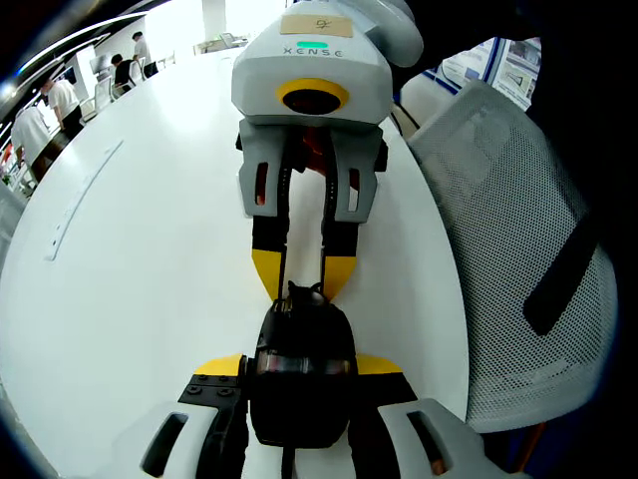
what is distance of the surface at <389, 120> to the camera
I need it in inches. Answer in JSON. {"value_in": 13.5}
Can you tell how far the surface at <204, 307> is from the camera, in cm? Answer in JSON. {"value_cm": 16.1}
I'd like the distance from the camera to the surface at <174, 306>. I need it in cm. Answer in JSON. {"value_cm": 15.7}
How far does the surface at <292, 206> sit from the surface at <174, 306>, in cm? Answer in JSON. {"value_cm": 15.2}
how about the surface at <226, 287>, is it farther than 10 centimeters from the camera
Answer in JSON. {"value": true}
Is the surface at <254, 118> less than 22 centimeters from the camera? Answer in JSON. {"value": true}
